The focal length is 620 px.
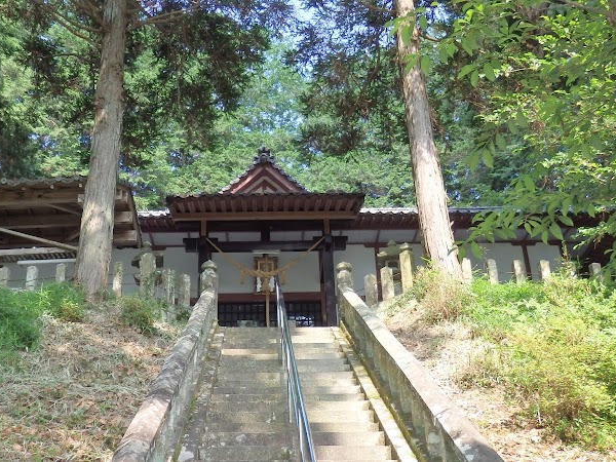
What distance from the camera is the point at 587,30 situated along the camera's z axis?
4.53 meters

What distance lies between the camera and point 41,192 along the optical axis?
1155 centimetres

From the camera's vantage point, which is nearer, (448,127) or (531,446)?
(531,446)

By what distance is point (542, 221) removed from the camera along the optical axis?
4.36 meters

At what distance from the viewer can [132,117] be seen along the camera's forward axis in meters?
13.9

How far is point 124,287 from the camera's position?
15.5m

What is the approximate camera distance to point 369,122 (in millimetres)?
16616

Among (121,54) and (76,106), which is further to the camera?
(76,106)

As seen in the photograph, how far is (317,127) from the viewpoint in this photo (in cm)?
1517

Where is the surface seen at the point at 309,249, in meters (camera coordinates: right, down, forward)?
(0.03, 0.44, 14.66)

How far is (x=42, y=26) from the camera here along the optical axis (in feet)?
40.5

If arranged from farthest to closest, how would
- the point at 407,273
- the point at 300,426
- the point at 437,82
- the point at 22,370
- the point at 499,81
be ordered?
1. the point at 437,82
2. the point at 499,81
3. the point at 407,273
4. the point at 22,370
5. the point at 300,426

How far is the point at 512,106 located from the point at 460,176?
18.6 metres

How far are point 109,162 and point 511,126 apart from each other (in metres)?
7.84

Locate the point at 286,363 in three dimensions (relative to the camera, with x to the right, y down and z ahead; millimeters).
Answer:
(-243, 1523, 7156)

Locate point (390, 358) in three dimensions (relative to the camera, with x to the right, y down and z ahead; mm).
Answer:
(912, 1414, 6960)

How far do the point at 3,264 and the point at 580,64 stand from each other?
13.0 m

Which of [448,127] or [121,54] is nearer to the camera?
[121,54]

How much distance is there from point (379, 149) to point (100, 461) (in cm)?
1183

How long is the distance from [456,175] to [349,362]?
21006 mm

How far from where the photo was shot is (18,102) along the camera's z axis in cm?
2379

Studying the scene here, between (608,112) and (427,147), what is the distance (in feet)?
20.2

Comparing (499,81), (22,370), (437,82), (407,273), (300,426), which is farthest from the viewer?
(437,82)
